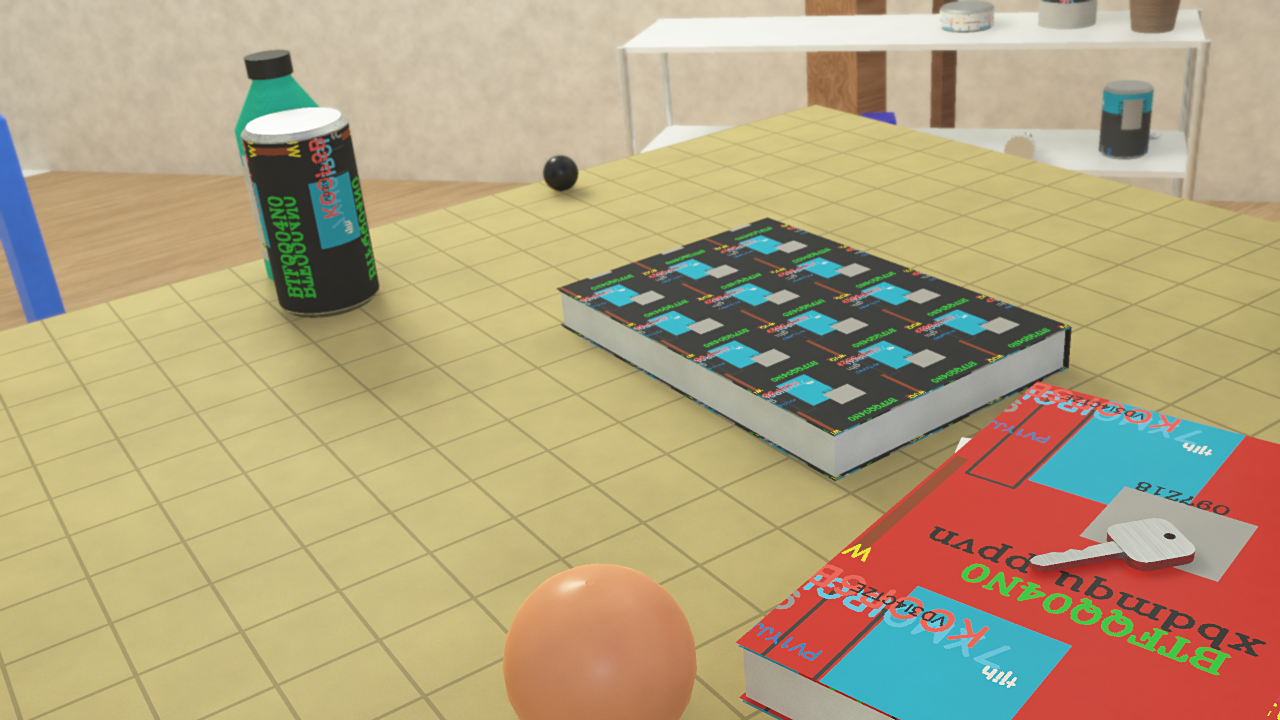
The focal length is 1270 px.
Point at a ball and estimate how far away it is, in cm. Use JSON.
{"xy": [599, 649], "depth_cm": 40.4}
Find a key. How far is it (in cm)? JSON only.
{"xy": [1129, 546], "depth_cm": 44.3}
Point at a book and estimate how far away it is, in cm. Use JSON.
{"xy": [814, 341], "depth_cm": 66.7}
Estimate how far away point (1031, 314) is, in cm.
67.5
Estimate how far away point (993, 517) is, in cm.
47.3
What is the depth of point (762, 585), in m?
0.522
